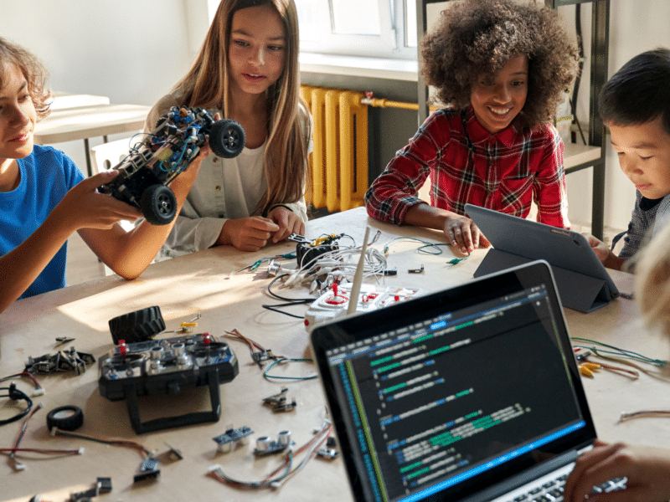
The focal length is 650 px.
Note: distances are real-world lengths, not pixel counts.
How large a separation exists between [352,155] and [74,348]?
2385 mm

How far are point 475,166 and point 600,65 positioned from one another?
0.85 m

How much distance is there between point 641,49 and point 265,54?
4.56ft

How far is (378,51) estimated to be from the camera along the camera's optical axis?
336 centimetres

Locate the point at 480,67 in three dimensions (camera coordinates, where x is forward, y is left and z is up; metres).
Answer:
(1.72, -0.38, 0.48)

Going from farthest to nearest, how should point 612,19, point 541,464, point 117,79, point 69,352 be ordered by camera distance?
point 117,79, point 612,19, point 69,352, point 541,464

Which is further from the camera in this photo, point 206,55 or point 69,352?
point 206,55

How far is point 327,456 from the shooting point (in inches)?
30.0

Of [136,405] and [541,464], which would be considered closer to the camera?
[541,464]

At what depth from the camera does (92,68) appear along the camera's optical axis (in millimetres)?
3711

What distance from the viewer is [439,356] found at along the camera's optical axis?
644 millimetres

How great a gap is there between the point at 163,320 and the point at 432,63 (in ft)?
3.89

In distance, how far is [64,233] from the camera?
118 centimetres

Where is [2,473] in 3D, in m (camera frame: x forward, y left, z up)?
(0.76, 0.39, -0.26)

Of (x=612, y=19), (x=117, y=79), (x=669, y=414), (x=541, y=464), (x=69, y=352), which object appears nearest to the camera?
(x=541, y=464)

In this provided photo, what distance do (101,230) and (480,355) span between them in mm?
973

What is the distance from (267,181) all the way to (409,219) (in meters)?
0.40

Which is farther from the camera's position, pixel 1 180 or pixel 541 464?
pixel 1 180

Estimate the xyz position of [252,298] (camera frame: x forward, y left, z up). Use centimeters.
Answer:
(122, 15, -9)

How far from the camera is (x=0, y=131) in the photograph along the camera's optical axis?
1250 mm

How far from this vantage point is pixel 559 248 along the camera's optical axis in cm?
109

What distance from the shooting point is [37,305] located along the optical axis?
122cm

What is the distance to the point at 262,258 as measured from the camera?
56.3 inches
